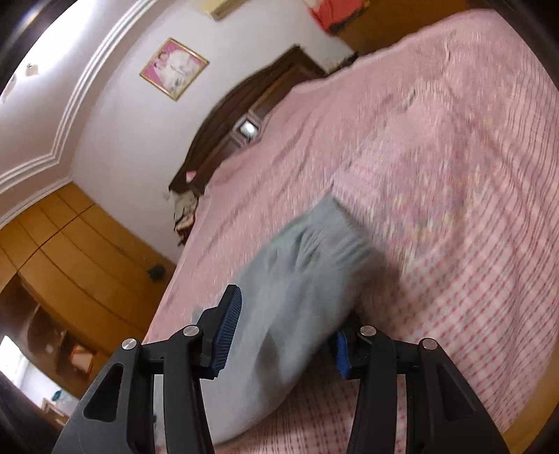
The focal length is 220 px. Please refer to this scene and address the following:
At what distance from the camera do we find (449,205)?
0.10 meters

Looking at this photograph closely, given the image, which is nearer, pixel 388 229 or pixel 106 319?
pixel 388 229

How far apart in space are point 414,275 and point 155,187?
2.63 meters

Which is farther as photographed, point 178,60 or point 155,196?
point 155,196

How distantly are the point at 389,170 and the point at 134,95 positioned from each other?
105.92 inches

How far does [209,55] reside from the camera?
1.55 m

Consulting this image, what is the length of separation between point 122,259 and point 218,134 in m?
1.77

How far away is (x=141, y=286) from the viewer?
1968mm

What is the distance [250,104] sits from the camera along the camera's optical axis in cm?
186.8

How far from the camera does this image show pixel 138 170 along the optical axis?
2061 millimetres

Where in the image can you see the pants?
[300, 279]

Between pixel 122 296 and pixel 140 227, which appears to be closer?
pixel 122 296

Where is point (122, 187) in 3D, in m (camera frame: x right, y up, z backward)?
(-1.957, 0.575, -2.111)

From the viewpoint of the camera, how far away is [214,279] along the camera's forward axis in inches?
20.53

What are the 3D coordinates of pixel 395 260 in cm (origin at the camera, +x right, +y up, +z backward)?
(7.3, -1.7, -12.1)

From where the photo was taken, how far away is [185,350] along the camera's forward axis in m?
0.06

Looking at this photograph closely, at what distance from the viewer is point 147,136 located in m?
1.89

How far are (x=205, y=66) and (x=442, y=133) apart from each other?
2.37 m
